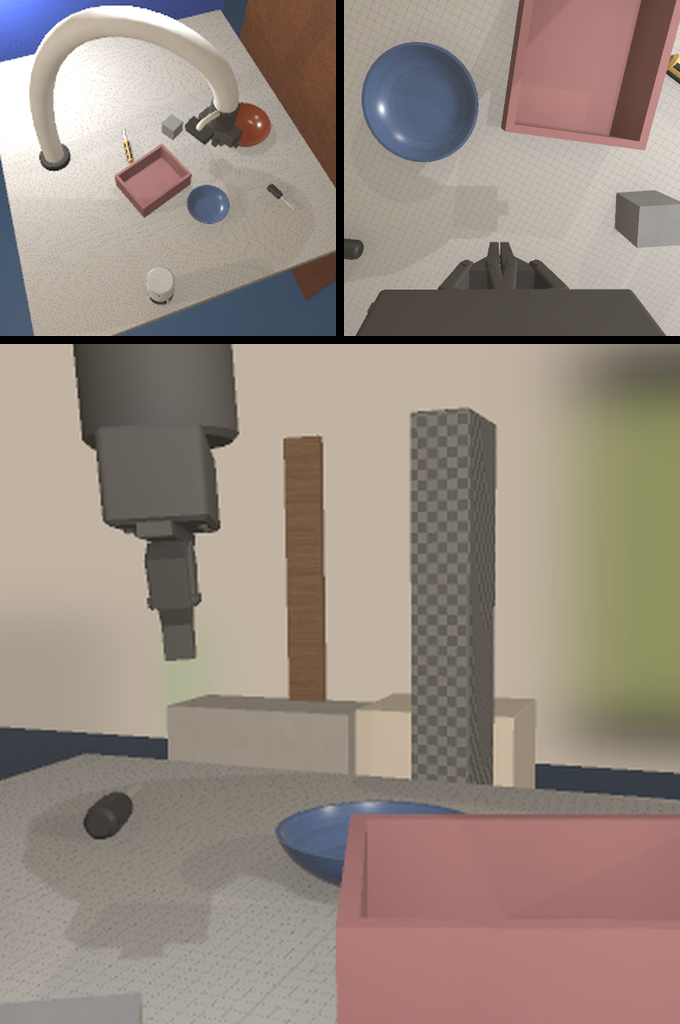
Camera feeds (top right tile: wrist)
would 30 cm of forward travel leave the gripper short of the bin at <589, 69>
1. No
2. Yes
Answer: 1. No
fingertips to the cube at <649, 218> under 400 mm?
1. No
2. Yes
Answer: 2. Yes
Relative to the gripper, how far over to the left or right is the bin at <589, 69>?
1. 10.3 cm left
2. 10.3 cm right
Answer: 2. 10.3 cm right
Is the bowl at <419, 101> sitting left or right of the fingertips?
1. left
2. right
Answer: 1. left
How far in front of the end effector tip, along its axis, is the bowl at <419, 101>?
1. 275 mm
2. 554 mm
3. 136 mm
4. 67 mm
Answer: 3. 136 mm
